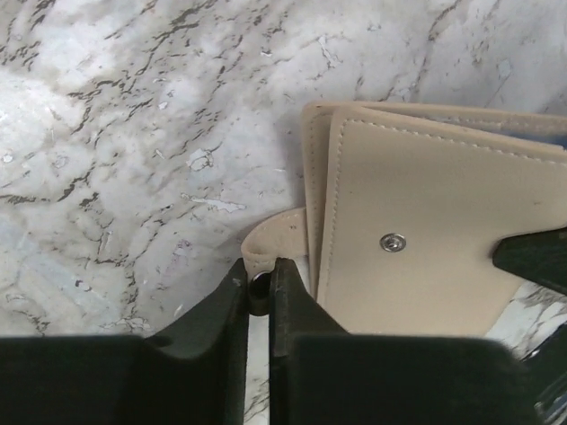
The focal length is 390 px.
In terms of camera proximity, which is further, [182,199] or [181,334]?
[182,199]

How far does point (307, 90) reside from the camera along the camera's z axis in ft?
0.456

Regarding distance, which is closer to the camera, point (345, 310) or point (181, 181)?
point (181, 181)

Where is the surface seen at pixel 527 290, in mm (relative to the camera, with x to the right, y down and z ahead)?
(134, 43, 212)

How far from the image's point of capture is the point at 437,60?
0.151m

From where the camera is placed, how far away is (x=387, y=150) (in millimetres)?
124

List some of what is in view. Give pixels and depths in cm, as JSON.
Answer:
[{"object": "card holder", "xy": [428, 203], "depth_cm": 13.0}]

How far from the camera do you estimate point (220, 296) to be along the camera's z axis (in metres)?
0.102

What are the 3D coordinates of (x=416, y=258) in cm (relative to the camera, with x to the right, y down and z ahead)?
(4.9, 1.7, 14.4)

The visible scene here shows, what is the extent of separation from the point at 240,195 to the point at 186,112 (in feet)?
0.114

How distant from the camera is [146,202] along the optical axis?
134 mm

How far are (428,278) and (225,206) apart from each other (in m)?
0.081

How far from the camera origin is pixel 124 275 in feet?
0.461

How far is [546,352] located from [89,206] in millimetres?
268

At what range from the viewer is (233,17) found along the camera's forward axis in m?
0.124

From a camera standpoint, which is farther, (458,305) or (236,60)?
(458,305)

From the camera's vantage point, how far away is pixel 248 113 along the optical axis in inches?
5.33
